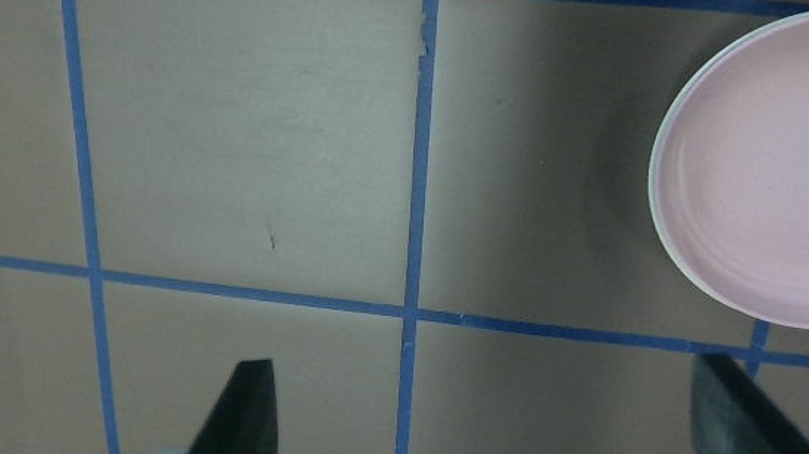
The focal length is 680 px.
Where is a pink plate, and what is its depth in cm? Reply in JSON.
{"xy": [764, 143], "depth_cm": 42.2}
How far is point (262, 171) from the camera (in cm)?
47.6
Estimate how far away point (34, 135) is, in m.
0.49
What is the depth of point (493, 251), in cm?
47.5
